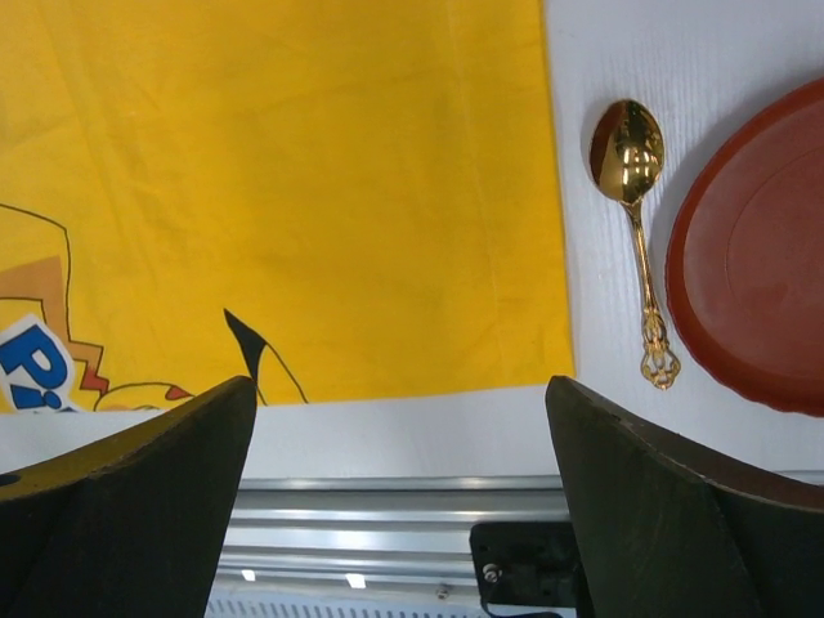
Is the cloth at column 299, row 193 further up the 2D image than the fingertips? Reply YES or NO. YES
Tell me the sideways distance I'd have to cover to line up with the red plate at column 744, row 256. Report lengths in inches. right: 6.9
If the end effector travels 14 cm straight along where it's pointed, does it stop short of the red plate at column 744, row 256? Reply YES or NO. NO
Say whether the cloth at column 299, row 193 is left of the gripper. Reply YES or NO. YES
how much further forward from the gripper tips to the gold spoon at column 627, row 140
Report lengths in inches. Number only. 5.1
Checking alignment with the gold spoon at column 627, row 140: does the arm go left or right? right
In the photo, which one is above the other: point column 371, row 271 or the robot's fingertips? point column 371, row 271
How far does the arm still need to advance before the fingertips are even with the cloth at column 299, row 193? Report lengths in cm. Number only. 16.5
